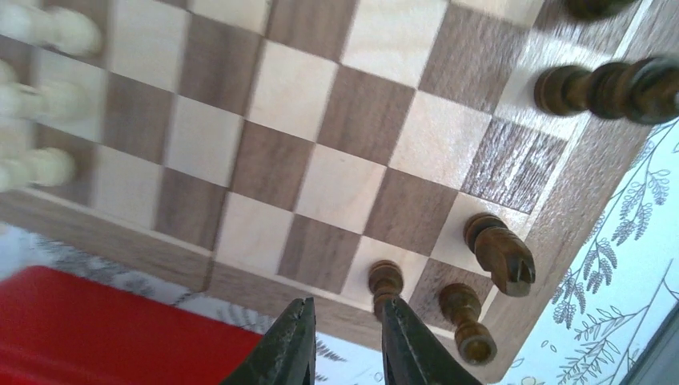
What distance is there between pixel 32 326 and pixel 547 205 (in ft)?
0.764

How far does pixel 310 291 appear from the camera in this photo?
155 mm

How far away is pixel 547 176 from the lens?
0.132m

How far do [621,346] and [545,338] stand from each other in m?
0.038

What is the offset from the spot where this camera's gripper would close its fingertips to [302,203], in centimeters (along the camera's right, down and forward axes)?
(-1.8, -3.0, 4.8)

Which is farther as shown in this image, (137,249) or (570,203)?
(137,249)

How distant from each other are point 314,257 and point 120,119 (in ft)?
0.324

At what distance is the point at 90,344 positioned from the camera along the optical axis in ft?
0.522

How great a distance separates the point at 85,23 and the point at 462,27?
0.139 metres

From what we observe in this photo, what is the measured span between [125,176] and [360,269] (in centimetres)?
10.9

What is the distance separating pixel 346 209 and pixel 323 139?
3.0cm

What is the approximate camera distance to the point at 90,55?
13.5 centimetres

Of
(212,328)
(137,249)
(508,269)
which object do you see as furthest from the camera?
(212,328)

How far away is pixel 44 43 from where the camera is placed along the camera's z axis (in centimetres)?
12.0

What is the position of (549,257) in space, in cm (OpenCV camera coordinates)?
(8.5, 2.7, 14.1)

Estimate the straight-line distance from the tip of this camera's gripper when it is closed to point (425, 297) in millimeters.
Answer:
67

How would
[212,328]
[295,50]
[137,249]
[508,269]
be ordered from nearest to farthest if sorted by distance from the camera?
[508,269]
[295,50]
[137,249]
[212,328]

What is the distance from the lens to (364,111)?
0.131 m

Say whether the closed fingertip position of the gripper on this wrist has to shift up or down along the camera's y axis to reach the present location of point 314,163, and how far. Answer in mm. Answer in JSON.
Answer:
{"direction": "up", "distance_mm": 46}

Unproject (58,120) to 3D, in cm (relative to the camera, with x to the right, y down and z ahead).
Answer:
(-11.8, -2.9, 14.2)

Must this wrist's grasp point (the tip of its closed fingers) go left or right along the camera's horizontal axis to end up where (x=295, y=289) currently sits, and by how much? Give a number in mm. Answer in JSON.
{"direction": "left", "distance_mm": 22}

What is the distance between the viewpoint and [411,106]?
12.9 cm

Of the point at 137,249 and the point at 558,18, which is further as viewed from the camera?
the point at 137,249

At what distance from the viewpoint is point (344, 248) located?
147 mm

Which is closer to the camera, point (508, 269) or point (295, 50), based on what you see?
point (508, 269)

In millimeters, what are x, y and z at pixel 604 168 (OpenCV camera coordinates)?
(99, -9, 129)

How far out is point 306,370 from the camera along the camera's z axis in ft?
0.270
